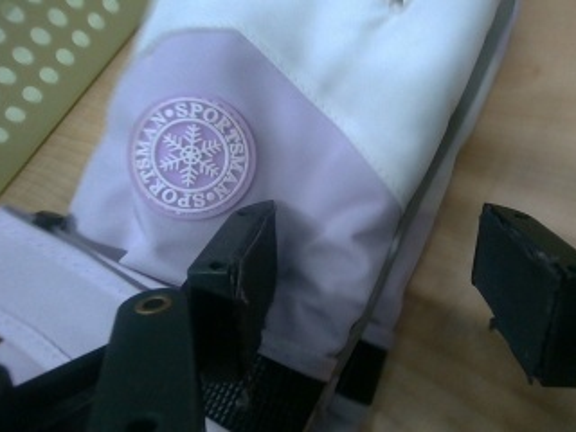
Say which is more distant from the camera: the basket or the round snowflake badge. -> the basket
How wide does the hand have to open to take the round snowflake badge? In metres, please. No need to be exact. -> 0.03 m
